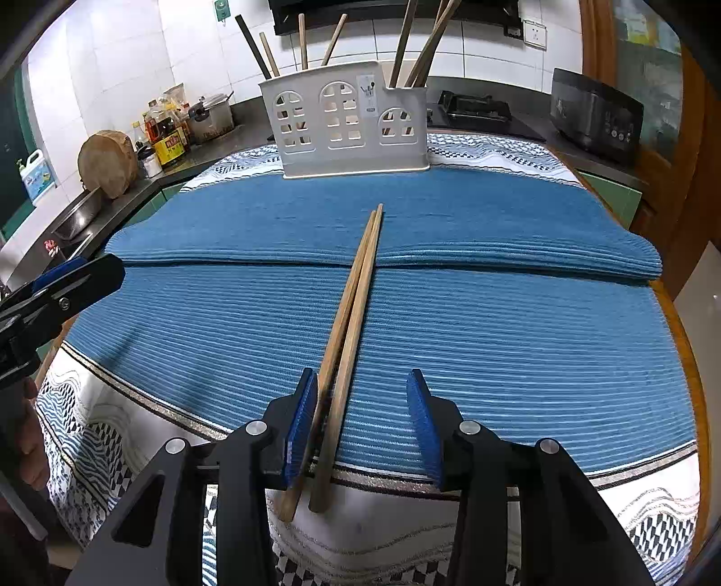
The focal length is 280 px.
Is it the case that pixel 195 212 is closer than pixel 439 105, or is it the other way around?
pixel 195 212

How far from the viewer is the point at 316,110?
255 mm

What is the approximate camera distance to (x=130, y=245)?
27.8 centimetres

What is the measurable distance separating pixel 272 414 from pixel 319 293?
0.12 meters

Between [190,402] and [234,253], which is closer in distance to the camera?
[190,402]

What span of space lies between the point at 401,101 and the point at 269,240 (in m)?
0.21

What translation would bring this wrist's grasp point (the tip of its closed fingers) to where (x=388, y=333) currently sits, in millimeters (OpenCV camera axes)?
(17, -20, 39)

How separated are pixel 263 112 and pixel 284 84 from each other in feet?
3.20

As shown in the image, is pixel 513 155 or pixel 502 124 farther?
pixel 502 124

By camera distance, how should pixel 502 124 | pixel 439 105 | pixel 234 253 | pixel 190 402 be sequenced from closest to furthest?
pixel 190 402
pixel 234 253
pixel 502 124
pixel 439 105

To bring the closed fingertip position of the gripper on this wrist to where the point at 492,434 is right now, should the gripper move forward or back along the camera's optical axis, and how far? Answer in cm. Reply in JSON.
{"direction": "back", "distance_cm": 5.8}

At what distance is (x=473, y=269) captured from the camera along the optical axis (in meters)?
0.19

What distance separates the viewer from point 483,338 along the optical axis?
156 mm

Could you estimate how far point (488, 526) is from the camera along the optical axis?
4.2 centimetres

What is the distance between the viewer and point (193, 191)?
389mm

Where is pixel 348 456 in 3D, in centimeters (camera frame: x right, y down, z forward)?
(-0.6, 7.4, 12.3)

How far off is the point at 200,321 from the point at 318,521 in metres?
0.17

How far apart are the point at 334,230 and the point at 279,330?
103 mm

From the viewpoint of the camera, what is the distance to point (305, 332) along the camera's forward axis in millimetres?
176

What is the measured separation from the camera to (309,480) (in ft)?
0.38

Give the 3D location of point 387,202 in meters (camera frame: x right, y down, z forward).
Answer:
(0.028, -0.103, 0.259)

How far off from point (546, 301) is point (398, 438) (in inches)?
5.49

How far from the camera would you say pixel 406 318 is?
174mm

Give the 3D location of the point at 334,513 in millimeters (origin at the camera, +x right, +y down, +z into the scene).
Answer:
(-12, 98, 104)

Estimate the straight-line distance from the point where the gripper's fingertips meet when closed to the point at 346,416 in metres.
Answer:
0.02

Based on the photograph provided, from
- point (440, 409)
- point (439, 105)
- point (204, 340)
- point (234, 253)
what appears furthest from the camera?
point (439, 105)

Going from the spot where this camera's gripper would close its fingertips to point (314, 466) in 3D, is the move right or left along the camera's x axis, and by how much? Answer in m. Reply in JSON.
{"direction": "left", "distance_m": 0.023}
